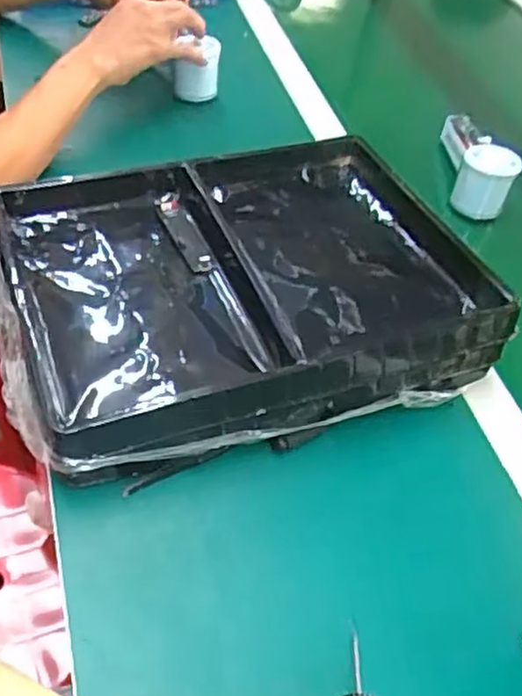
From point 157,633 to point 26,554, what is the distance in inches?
14.40

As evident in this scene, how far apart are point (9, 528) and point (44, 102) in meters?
0.464

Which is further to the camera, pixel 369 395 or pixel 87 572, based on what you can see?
pixel 369 395

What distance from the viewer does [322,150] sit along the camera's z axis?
72.3 cm

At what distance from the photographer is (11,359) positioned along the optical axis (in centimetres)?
63.4

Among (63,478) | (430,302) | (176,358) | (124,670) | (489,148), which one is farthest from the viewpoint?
(489,148)

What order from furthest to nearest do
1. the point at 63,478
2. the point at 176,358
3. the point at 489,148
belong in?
the point at 489,148 > the point at 176,358 > the point at 63,478

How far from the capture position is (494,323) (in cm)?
55.9

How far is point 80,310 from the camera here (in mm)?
554

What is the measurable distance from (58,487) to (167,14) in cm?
53.5

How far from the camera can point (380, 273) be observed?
62.0 centimetres

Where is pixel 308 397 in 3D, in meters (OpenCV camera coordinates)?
(0.034, 0.037, 0.524)

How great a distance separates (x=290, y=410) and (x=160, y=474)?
10.7 cm

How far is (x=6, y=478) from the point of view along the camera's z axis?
2.668 feet

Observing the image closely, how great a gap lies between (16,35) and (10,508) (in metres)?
0.659

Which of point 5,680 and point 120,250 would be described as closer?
point 5,680

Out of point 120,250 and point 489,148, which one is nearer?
point 120,250

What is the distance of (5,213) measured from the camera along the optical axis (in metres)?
0.610

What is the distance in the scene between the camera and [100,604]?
0.448 m

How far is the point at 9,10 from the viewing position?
961 mm

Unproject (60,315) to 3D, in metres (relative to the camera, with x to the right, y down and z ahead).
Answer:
(-0.161, -0.026, 0.549)

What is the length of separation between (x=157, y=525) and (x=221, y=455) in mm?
72

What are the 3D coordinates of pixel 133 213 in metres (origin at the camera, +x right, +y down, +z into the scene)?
(-0.120, -0.124, 0.649)
